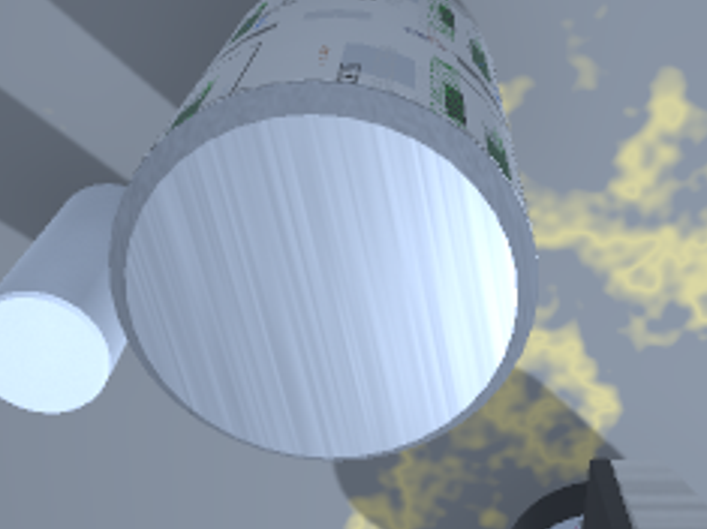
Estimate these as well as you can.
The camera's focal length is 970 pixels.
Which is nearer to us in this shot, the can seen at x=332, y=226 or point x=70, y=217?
Going with the can seen at x=332, y=226.
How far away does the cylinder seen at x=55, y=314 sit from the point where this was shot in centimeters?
It's 22.2 cm away.
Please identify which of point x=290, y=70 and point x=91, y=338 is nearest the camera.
It's point x=290, y=70.
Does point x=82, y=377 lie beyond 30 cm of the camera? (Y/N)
N
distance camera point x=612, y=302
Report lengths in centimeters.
28.5 cm or so.
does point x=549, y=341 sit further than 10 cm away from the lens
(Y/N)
Y
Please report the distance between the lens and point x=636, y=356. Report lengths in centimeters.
Point x=636, y=356 sits about 29.3 cm away.
